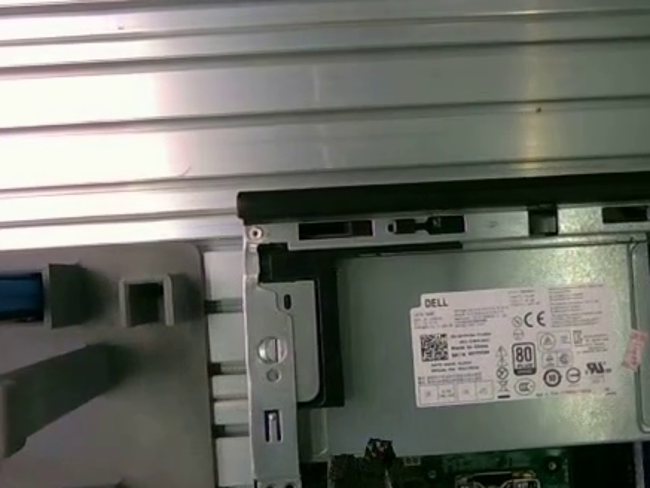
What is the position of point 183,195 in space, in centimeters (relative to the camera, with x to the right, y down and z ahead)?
(-9.1, -3.1, 38.0)

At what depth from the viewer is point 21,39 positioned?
0.38 m

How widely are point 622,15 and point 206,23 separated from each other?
0.905 ft

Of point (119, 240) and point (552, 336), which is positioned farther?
point (119, 240)

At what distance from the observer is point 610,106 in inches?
15.34

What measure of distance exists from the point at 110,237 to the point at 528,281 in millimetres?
265

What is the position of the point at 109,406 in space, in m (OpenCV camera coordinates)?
(-0.135, 0.102, 0.366)

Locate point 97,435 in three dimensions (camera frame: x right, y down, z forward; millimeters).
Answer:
(-142, 120, 364)

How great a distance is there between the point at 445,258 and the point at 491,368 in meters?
0.04

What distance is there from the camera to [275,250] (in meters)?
0.21

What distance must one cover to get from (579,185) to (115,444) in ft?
1.01

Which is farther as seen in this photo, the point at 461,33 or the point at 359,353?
the point at 461,33

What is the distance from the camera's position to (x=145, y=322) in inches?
13.74

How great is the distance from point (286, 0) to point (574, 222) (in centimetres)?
25.6

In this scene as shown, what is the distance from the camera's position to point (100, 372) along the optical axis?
1.160ft

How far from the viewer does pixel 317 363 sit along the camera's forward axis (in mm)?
209

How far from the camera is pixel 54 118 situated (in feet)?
1.25

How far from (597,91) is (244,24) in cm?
23.6

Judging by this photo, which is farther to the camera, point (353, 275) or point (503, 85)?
point (503, 85)

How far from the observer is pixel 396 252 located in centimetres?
22.1

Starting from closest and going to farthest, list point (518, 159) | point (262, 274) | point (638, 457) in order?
point (262, 274)
point (638, 457)
point (518, 159)

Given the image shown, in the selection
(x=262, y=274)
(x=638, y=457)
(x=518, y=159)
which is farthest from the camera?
(x=518, y=159)

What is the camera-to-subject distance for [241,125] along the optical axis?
15.08 inches
